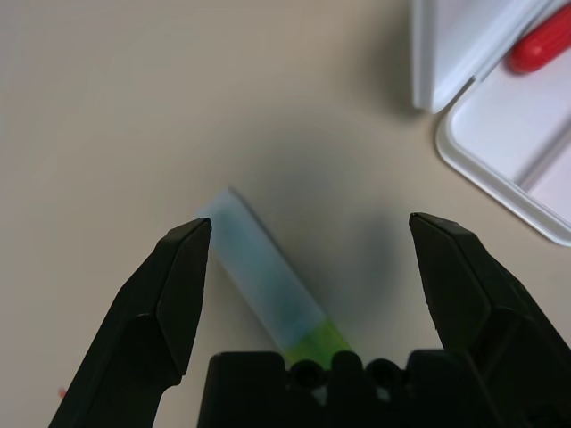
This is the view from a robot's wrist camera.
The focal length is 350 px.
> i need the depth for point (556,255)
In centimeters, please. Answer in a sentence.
The z-distance from the camera to point (556,255) is 15 cm.
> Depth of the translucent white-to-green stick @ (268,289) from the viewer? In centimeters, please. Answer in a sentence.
The distance from the camera to the translucent white-to-green stick @ (268,289) is 16 cm.
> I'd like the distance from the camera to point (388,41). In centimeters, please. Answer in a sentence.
In camera coordinates, point (388,41) has a depth of 18 cm.
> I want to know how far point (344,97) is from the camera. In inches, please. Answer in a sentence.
From where the picture was taken, point (344,97) is about 7 in away.
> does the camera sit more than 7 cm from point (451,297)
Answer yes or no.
yes
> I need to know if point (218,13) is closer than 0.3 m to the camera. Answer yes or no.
yes
